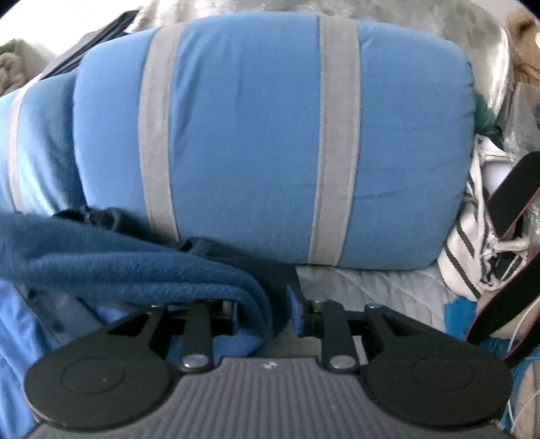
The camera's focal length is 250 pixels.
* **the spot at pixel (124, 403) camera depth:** 37mm
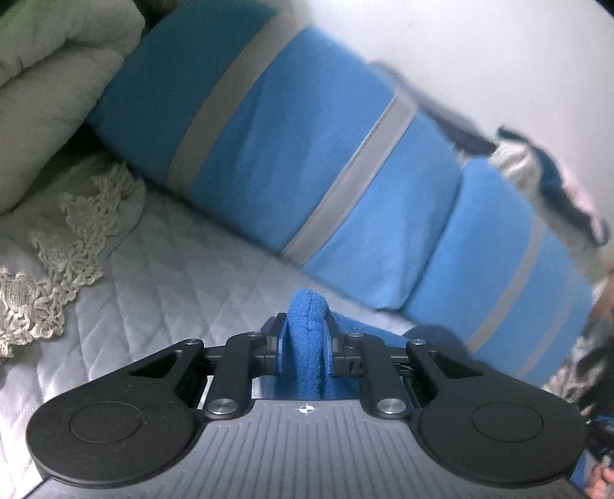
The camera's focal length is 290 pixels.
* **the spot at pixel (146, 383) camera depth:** 62mm
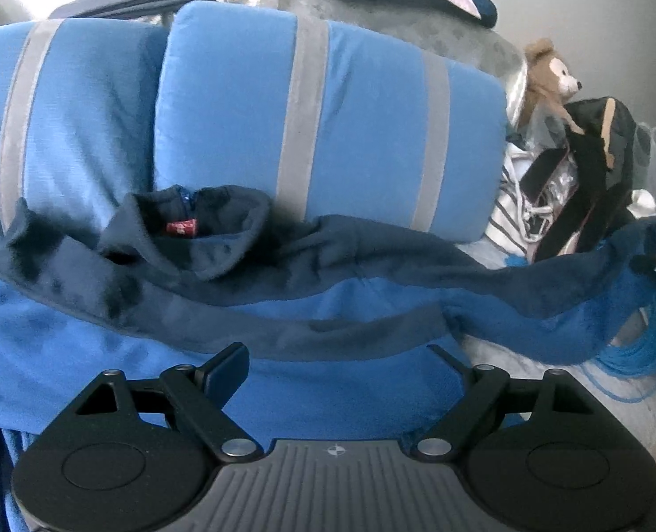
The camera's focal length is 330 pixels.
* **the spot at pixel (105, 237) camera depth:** 291mm
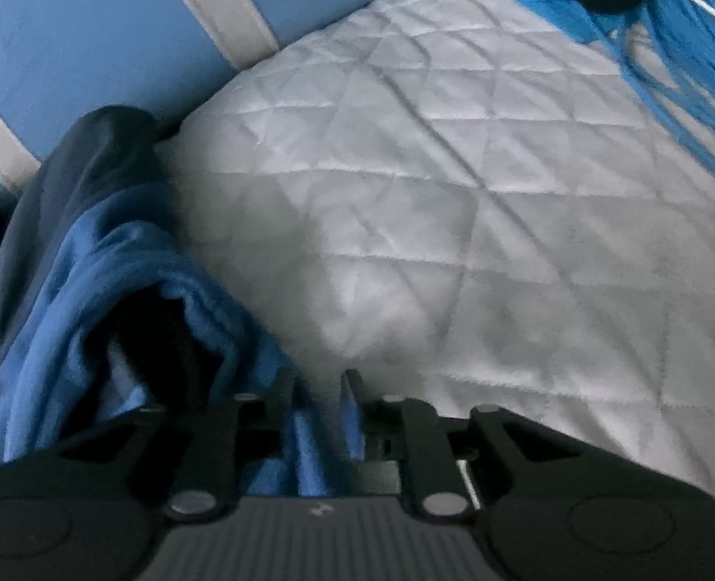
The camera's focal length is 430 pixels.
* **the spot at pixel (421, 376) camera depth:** 158mm
